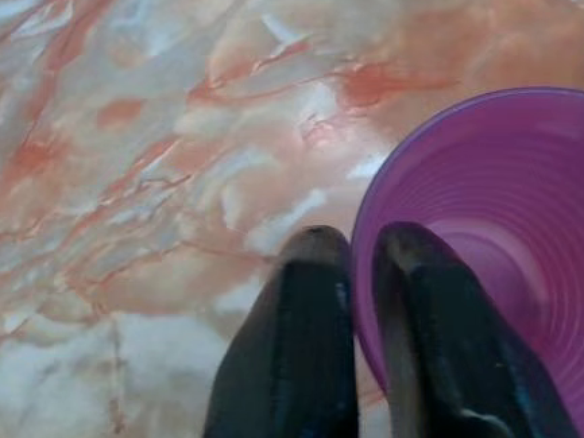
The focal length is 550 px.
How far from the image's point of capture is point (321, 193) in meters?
0.218

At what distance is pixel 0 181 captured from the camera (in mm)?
279

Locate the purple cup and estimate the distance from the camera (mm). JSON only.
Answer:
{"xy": [564, 289], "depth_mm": 154}

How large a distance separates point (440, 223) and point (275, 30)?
0.498ft

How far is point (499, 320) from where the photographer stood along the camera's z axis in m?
0.070

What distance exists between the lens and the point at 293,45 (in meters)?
0.265

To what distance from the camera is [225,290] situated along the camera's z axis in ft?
0.689

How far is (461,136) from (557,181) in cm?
3.0

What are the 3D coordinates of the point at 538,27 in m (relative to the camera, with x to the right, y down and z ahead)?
(0.105, -0.082, 0.226)

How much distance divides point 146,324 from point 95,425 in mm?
39

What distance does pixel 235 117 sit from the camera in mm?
252

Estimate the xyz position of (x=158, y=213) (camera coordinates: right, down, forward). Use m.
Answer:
(-0.058, -0.002, 0.238)

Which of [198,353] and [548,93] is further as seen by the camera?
[198,353]

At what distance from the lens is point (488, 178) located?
0.491 ft

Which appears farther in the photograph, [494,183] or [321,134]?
[321,134]

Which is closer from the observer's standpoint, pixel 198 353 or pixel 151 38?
pixel 198 353

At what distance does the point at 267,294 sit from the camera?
7.8cm
